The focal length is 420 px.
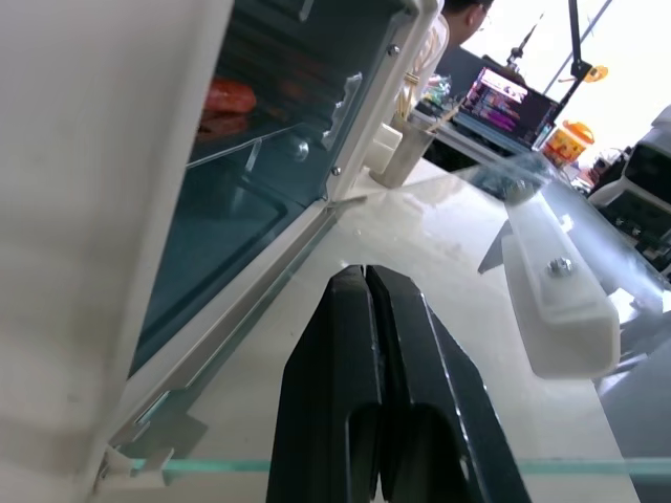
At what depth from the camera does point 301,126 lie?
0.331 metres

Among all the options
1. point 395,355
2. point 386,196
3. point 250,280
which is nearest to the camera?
point 395,355

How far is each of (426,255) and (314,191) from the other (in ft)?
0.468

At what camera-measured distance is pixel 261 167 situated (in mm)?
353

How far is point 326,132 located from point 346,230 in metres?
0.094

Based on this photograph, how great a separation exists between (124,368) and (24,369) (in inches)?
0.74

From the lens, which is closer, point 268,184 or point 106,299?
point 106,299

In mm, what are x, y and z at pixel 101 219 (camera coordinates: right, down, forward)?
(-36, -5, 63)

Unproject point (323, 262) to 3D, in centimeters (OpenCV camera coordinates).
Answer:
(-0.9, 0.6, 31.9)

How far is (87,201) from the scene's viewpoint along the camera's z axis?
0.062 metres

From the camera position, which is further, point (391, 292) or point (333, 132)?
point (333, 132)

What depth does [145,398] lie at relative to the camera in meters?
0.151

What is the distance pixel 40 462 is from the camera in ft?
0.323

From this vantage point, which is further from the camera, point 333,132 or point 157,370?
point 333,132

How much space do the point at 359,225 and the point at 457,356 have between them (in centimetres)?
34.2

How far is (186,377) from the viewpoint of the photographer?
0.576ft

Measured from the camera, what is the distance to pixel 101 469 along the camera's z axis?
112mm

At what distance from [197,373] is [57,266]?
4.95 inches

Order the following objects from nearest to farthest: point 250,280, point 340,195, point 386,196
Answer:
point 250,280 < point 340,195 < point 386,196

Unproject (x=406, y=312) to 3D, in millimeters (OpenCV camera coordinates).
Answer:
(12, 10, 72)

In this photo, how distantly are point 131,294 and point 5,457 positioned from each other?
0.068 meters

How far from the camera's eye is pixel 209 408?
0.172m

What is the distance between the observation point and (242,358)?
7.93 inches
